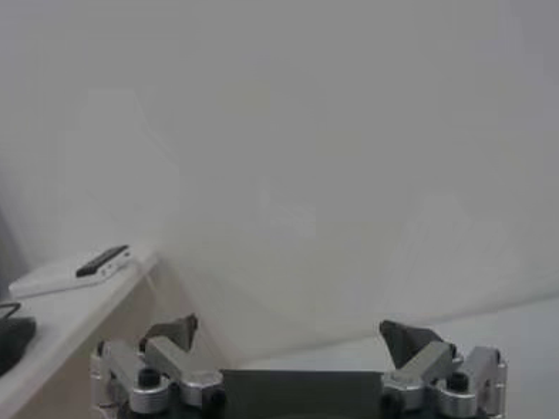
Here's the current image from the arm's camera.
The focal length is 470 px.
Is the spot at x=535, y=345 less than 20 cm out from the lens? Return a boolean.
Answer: False
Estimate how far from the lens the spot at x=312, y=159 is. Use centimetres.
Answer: Around 60.2 cm.
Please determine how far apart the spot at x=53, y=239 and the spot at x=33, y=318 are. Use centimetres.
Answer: Around 22.8 cm.
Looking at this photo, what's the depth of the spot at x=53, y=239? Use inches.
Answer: Around 27.1 in.
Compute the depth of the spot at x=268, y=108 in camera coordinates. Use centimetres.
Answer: Around 59.3 cm.
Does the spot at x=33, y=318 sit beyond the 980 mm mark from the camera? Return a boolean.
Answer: False
